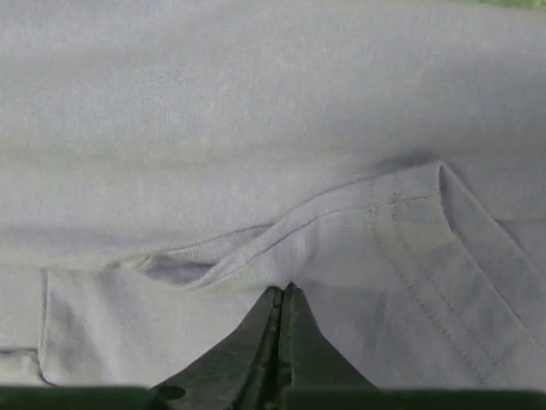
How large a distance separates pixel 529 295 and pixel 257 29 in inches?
4.52

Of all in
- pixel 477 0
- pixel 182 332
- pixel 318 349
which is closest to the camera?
pixel 318 349

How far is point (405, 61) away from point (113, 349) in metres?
0.130

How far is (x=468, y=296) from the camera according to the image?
154 mm

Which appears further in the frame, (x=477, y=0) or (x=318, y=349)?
(x=477, y=0)

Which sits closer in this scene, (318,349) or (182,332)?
(318,349)

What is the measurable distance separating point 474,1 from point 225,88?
74 millimetres

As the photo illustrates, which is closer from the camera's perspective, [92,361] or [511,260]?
[511,260]

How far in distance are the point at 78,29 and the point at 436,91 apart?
10.5cm

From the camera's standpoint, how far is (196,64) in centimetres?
15.3

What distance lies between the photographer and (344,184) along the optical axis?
0.154m

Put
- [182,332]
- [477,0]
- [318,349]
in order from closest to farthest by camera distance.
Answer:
[318,349], [477,0], [182,332]

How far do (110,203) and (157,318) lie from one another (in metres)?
0.041

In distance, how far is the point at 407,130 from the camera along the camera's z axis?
14.8cm

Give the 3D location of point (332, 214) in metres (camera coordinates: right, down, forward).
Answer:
(0.018, 0.003, 0.153)

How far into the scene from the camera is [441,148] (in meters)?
0.149

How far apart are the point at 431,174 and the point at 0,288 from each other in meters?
0.145

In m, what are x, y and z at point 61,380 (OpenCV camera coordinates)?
(-0.072, 0.060, 0.173)

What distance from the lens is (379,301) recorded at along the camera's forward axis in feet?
0.520

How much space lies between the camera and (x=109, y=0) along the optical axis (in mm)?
152

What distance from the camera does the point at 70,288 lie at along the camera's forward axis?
0.560 feet

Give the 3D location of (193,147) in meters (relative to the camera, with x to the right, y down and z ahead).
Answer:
(-0.023, -0.017, 0.155)

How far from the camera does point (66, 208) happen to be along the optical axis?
16.4 cm
